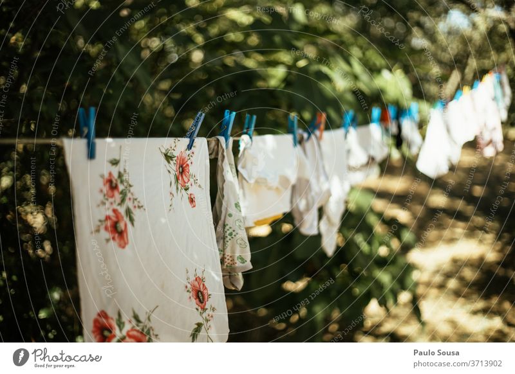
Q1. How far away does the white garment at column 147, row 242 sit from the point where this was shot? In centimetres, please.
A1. 126.0cm

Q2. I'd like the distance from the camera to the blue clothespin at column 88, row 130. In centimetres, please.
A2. 113.9cm

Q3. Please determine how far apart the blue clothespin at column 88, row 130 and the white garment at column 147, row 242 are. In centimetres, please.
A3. 21.8cm

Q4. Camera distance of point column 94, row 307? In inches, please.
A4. 46.1in

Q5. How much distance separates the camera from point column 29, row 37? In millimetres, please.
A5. 1493mm

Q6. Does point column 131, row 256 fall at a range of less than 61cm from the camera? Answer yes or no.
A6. no

